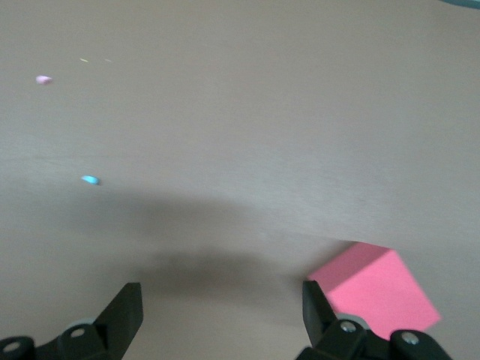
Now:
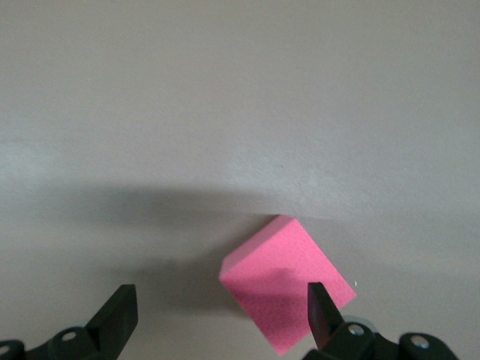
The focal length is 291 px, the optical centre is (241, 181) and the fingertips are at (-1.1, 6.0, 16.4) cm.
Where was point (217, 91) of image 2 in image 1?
[309, 131]
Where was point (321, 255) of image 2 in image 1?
[411, 281]
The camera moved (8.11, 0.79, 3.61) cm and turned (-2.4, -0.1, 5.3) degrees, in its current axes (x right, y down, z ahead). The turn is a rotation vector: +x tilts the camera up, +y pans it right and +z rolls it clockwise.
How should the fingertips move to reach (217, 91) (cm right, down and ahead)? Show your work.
Same point in image 1: (309, 131)
Lens distortion: small
Corrected for the turn = (309, 131) rotated by (2.4, 0.1, -5.3) degrees = (305, 112)
Disparity in x = 305 - 217 = 88 px
Pixels from centre = 305 - 241 = 64 px
Depth = (focal length * move right - pixels from centre * move ahead) / disparity = (291 * 8.11 - 64 * 3.61) / 88 = (2360.01 - 231.04) / 88 = 2128.97 / 88 = 24.2 cm
Right of the camera = (x - centre x) * depth / focal length = (217 - 241) * 24.2 / 291 = -2.0 cm
Down from the camera = (y - centre y) * depth / focal length = (91 - 181) * 24.2 / 291 = -7.5 cm
Offset = (right, down, depth) - fingertips = (-2.0, -7.5, 24.2) - (-1.1, 6.0, 16.4) = (-0.9, -13.5, 7.8) cm
Would the fingertips close on that exact spot? no
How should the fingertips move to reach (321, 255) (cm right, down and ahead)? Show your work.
Same point in image 1: (411, 281)
Lens distortion: small
Corrected for the turn = (411, 281) rotated by (2.4, 0.1, -5.3) degrees = (417, 252)
Disparity in x = 417 - 321 = 96 px
Pixels from centre = 417 - 241 = 176 px
Depth = (focal length * move right - pixels from centre * move ahead) / disparity = (291 * 8.11 - 176 * 3.61) / 96 = (2360.01 - 635.36) / 96 = 1724.65 / 96 = 18.0 cm
Right of the camera = (x - centre x) * depth / focal length = (321 - 241) * 18.0 / 291 = 4.9 cm
Down from the camera = (y - centre y) * depth / focal length = (255 - 181) * 18.0 / 291 = 4.6 cm
Offset = (right, down, depth) - fingertips = (4.9, 4.6, 18.0) - (-1.1, 6.0, 16.4) = (6.0, -1.4, 1.6) cm
Would the fingertips close on that exact spot? no
